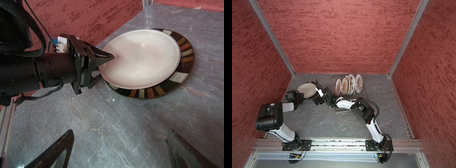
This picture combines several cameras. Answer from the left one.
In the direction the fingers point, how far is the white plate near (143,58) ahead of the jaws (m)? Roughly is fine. 0.19
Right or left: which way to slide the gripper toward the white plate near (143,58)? right
